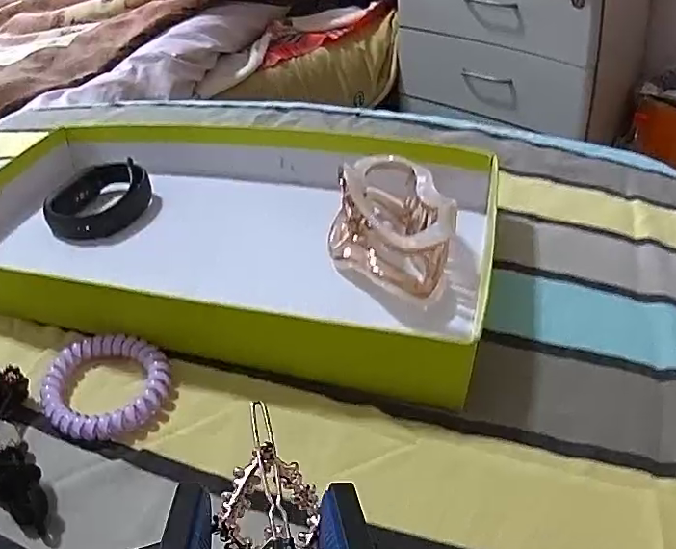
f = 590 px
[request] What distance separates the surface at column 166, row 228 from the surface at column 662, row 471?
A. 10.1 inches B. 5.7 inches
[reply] A
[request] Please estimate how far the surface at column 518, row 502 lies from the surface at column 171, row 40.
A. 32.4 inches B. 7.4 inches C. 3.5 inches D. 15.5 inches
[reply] A
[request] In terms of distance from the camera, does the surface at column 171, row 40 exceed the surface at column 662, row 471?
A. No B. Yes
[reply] B
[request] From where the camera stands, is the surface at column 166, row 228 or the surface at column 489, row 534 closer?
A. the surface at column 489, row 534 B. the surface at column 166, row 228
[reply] A
